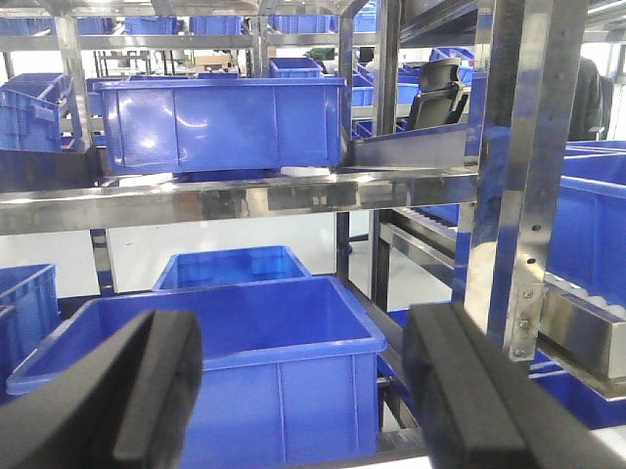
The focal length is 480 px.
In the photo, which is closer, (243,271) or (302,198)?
(302,198)

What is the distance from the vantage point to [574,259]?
2.455 feet

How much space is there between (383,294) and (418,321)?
1297 mm

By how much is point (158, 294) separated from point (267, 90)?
439 millimetres

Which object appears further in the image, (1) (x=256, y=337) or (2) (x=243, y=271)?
(2) (x=243, y=271)

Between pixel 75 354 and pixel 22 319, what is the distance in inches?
15.44

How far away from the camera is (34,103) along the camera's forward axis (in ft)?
3.29

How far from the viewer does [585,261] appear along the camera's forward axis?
0.72m

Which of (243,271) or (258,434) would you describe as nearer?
(258,434)

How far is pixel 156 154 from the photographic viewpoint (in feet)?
2.99

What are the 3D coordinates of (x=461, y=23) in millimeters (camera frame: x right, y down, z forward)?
(404, -478, 1231)

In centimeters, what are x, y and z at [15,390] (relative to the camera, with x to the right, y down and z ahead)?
(-33.7, 20.9, 57.4)

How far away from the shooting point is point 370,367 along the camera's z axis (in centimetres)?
63.9

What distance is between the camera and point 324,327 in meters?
0.94

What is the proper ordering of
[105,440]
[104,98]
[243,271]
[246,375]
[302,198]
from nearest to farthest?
[105,440] < [302,198] < [246,375] < [104,98] < [243,271]

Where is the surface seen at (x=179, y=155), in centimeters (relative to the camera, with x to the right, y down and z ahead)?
(-23.1, -10.8, 91.8)

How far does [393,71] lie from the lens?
1174mm

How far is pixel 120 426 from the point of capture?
0.08m

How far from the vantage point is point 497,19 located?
1.769ft

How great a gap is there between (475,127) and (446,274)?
0.41 m

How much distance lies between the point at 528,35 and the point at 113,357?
0.62 m

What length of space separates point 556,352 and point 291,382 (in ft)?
1.21

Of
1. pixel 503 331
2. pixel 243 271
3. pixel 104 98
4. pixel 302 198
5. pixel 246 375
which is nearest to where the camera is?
pixel 302 198
